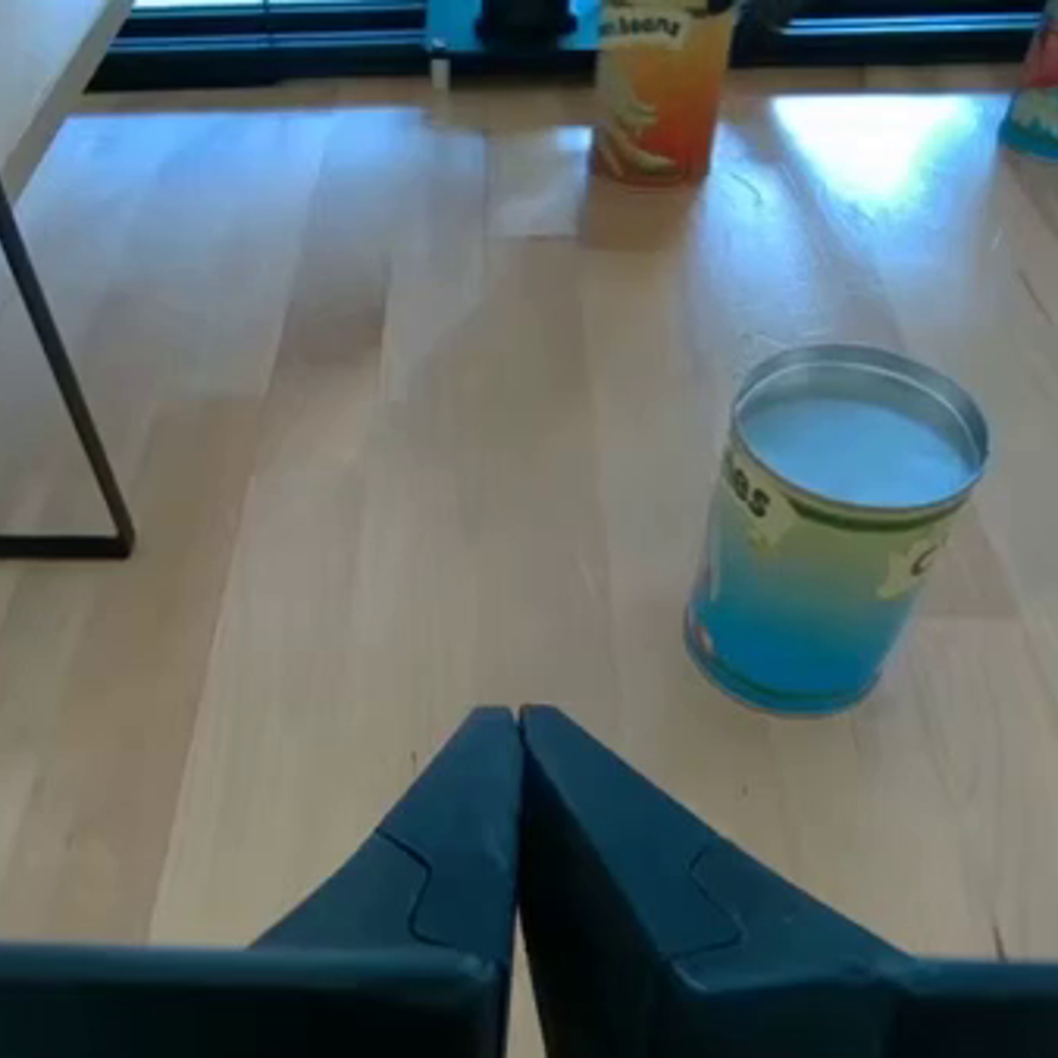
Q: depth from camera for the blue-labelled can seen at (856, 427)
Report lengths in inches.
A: 11.1 in
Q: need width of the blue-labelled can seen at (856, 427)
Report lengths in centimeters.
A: 6.1 cm
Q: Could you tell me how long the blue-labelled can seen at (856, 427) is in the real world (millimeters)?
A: 113 mm
